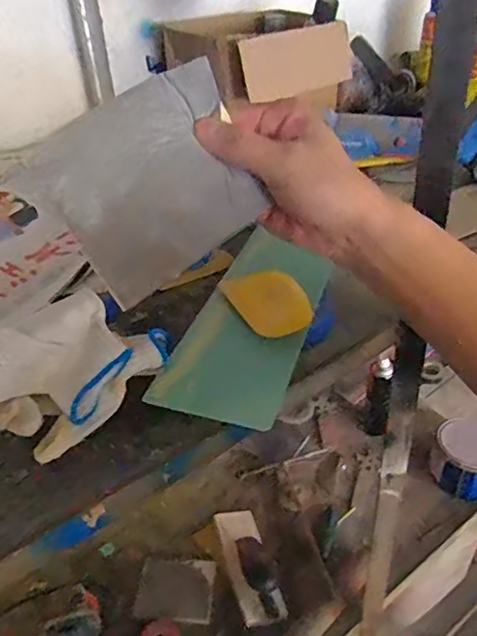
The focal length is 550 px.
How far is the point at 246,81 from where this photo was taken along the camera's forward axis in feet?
2.404

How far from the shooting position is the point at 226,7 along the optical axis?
93.0 cm

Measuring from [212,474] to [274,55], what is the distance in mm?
708

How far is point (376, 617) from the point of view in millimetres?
1342

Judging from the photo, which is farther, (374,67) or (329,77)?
(374,67)

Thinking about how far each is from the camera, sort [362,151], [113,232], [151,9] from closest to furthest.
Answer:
1. [113,232]
2. [362,151]
3. [151,9]

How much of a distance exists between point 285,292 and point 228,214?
7.34 inches

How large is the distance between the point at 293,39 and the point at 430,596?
4.286ft

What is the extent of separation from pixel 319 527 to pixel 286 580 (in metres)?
0.121

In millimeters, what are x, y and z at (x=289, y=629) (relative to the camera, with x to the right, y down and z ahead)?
(76, 470, 806)

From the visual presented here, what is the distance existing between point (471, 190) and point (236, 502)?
0.646m

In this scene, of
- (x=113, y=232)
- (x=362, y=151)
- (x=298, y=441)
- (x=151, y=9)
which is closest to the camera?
(x=113, y=232)

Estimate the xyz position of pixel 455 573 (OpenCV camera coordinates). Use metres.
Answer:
(0.553, 0.653, 1.372)

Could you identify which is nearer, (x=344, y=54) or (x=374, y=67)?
(x=344, y=54)

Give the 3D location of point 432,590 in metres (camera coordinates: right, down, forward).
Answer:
(0.492, 0.693, 1.366)

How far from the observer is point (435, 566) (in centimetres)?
137.9

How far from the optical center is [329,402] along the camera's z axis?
1191 mm

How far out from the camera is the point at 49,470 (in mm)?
395

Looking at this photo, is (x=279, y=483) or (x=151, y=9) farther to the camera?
(x=279, y=483)

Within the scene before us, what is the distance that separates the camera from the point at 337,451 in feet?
3.506

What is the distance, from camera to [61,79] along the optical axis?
827 millimetres

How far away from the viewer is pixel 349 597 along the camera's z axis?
853mm

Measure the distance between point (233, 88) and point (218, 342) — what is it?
17.38 inches
